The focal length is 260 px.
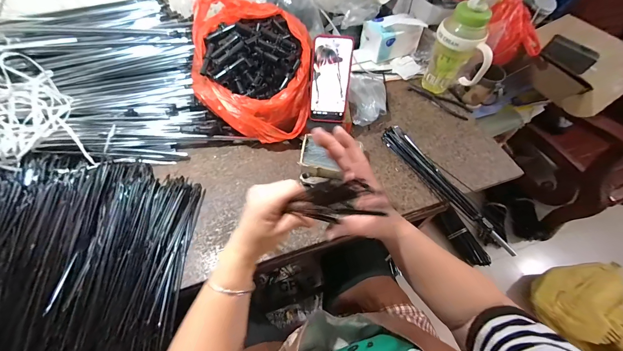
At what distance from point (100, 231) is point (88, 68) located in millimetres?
385

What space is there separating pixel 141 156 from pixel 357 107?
1.546 feet

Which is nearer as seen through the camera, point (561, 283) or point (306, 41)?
point (306, 41)

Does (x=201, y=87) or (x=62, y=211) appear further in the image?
(x=201, y=87)

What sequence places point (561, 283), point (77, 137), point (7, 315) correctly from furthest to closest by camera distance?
point (561, 283)
point (77, 137)
point (7, 315)

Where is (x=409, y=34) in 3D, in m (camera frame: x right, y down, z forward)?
(0.276, -0.396, 0.740)

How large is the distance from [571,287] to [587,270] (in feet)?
0.34

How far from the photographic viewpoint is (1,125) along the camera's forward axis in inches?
18.62

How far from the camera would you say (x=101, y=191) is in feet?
1.53

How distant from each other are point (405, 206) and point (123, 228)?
52.6cm

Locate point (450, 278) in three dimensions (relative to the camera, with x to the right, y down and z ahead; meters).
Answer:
(0.174, 0.129, 0.330)

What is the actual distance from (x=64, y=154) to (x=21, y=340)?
12.72 inches

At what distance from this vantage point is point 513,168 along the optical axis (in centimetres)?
61.0

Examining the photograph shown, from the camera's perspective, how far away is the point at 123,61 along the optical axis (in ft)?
1.98

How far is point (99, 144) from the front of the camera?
0.53 meters

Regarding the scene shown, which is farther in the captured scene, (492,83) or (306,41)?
(492,83)

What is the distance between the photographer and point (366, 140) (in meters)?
0.63

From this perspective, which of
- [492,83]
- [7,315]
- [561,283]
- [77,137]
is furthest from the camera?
[561,283]

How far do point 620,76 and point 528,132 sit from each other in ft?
1.57

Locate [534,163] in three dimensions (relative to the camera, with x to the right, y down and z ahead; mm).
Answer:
(1083, -60, 1275)

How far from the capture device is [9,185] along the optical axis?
0.42 metres

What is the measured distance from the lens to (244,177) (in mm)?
558

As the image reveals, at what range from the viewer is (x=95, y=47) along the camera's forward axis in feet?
1.93
